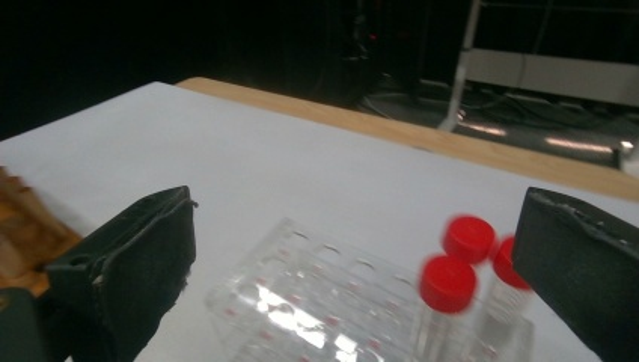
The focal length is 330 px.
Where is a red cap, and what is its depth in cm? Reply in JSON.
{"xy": [449, 279], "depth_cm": 12.1}
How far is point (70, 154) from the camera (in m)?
0.46
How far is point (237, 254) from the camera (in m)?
0.30
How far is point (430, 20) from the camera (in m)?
1.53
